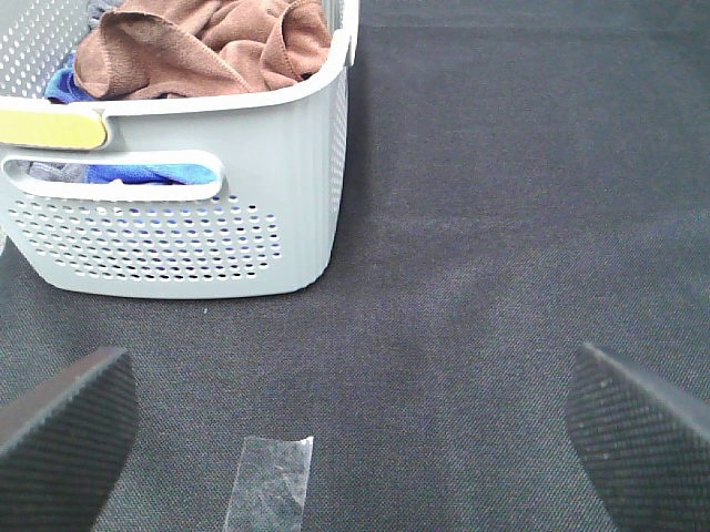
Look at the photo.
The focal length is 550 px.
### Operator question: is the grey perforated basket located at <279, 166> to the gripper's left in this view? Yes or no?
yes

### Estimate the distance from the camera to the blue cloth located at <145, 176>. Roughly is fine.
Somewhere near 36 cm.

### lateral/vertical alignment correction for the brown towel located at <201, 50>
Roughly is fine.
Correction is 11 cm to the left and 6 cm up.

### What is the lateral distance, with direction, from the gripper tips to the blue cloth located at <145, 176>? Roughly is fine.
Approximately 13 cm to the left.

